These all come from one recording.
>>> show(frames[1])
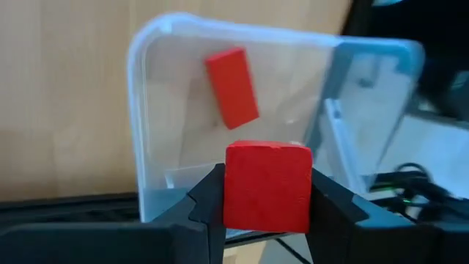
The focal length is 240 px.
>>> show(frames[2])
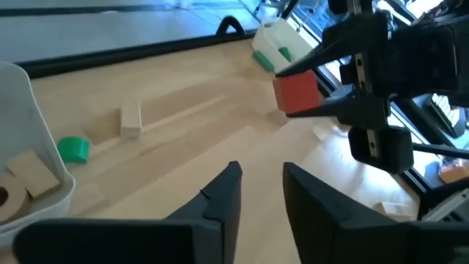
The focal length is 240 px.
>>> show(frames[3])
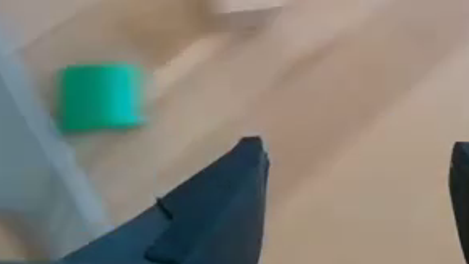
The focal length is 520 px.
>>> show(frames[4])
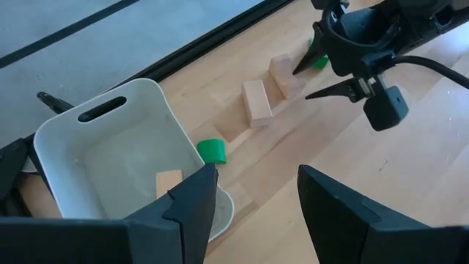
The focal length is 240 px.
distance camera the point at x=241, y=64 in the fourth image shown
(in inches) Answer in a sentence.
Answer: The estimated depth of the point at x=241, y=64 in the fourth image shown from the camera is 15.7 inches.
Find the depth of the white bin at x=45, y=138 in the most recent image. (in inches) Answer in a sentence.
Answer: In camera coordinates, the white bin at x=45, y=138 in the most recent image has a depth of 9.8 inches.
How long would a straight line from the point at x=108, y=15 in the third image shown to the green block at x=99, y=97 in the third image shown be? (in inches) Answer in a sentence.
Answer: The actual distance between the point at x=108, y=15 in the third image shown and the green block at x=99, y=97 in the third image shown is close to 2.0 inches.
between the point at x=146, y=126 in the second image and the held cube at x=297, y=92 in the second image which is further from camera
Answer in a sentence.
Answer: Of the point at x=146, y=126 in the second image and the held cube at x=297, y=92 in the second image, the more remote from the camera is the point at x=146, y=126 in the second image.
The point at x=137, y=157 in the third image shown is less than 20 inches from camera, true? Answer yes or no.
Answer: yes
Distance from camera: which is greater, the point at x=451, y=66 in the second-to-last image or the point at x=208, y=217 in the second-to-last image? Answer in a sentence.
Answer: For the point at x=451, y=66 in the second-to-last image versus the point at x=208, y=217 in the second-to-last image, the deeper object is the point at x=451, y=66 in the second-to-last image.
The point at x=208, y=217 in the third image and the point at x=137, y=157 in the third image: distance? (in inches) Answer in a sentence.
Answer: The point at x=208, y=217 in the third image and the point at x=137, y=157 in the third image are 8.0 inches apart.
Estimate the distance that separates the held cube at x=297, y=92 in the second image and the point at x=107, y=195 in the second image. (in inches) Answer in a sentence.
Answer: As the crow flies, the held cube at x=297, y=92 in the second image to the point at x=107, y=195 in the second image is 11.4 inches.
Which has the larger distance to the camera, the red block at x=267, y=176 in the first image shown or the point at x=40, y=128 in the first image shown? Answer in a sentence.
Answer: Between the red block at x=267, y=176 in the first image shown and the point at x=40, y=128 in the first image shown, the one lying at greater depth is the point at x=40, y=128 in the first image shown.
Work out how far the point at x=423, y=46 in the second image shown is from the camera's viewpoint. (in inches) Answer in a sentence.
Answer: Looking through the camera, the point at x=423, y=46 in the second image shown is about 7.3 inches away.
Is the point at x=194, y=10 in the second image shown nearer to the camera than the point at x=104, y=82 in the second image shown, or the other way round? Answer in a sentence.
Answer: Of the point at x=104, y=82 in the second image shown and the point at x=194, y=10 in the second image shown, the lower depth value goes to the point at x=104, y=82 in the second image shown.
